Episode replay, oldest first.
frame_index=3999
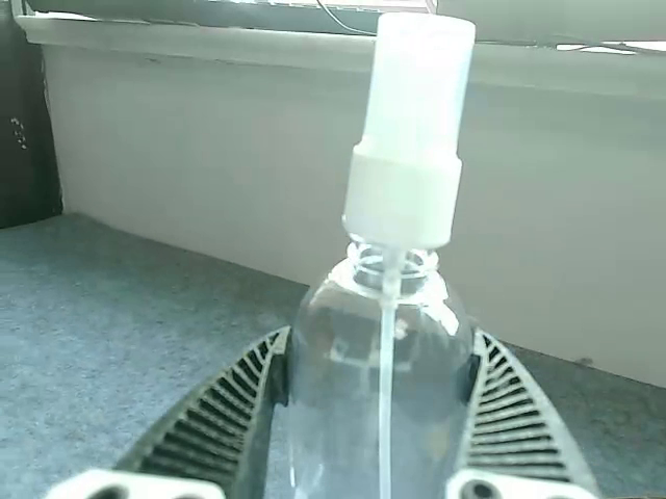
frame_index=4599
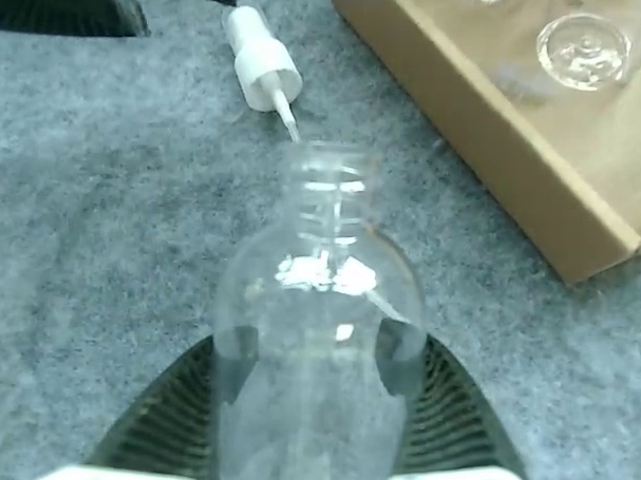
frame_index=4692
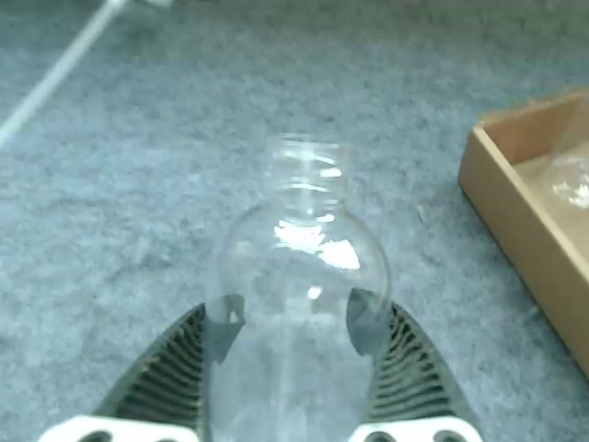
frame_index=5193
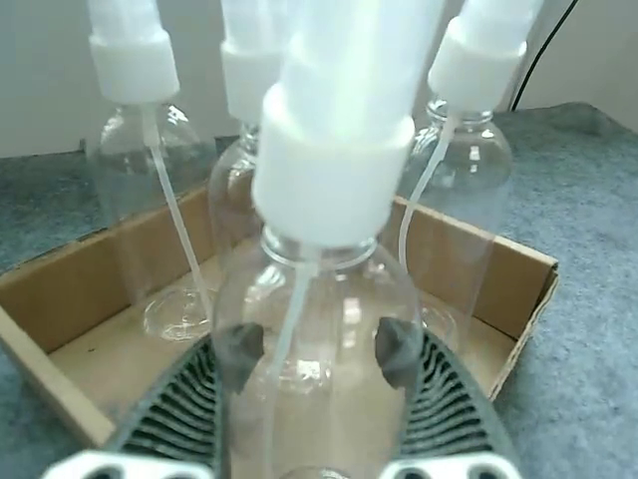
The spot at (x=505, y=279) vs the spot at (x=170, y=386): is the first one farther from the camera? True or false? true
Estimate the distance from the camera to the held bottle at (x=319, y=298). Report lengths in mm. approx. 85 mm
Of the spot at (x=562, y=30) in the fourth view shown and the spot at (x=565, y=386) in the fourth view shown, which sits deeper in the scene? the spot at (x=562, y=30) in the fourth view shown
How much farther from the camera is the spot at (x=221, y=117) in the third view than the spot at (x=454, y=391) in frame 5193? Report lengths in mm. 192 mm
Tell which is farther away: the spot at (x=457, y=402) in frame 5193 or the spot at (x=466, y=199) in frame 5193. the spot at (x=466, y=199) in frame 5193
